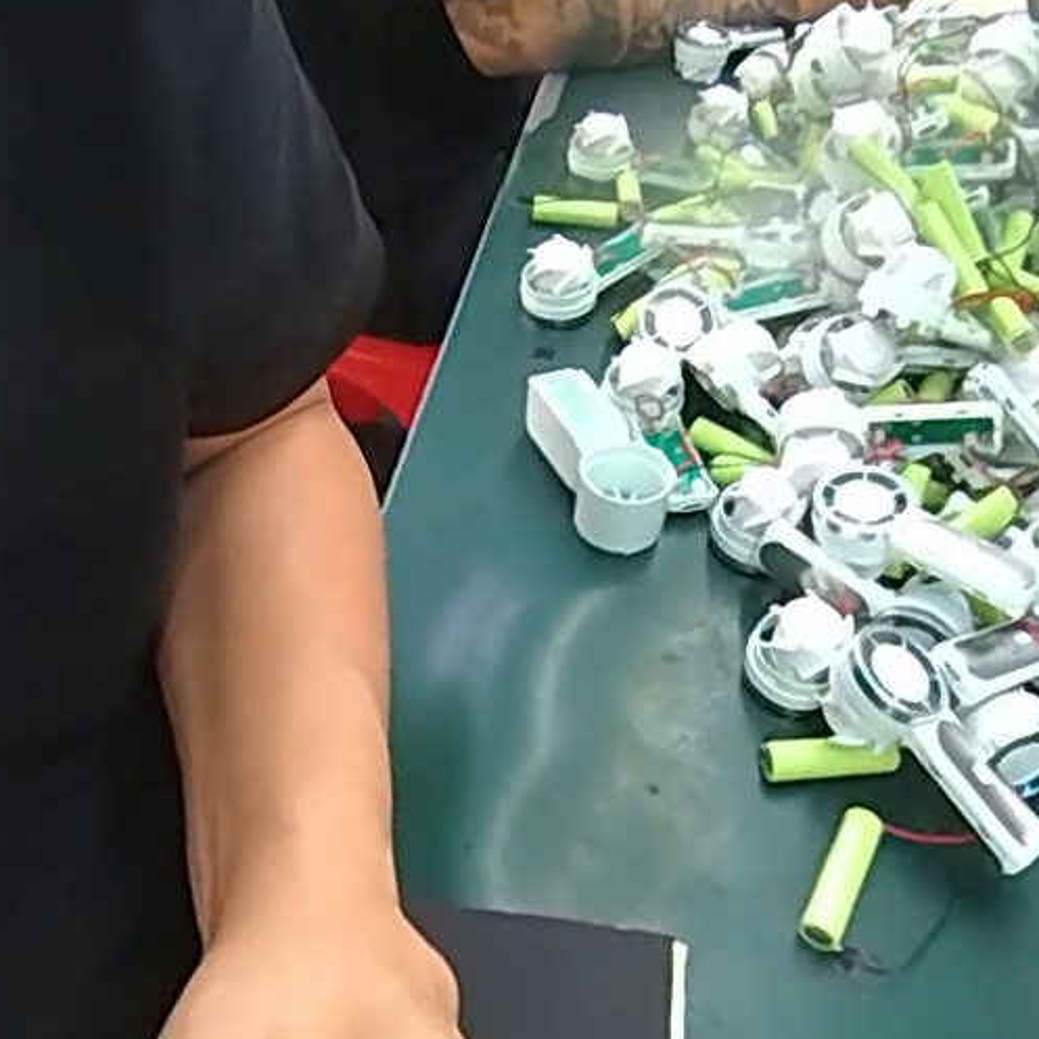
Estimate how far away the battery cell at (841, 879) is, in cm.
40.6
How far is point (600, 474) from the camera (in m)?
0.52
